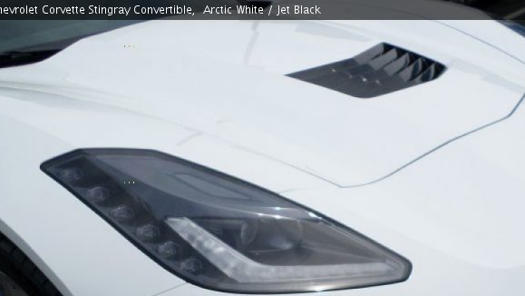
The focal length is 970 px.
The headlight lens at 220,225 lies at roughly 1.88 metres from the camera.
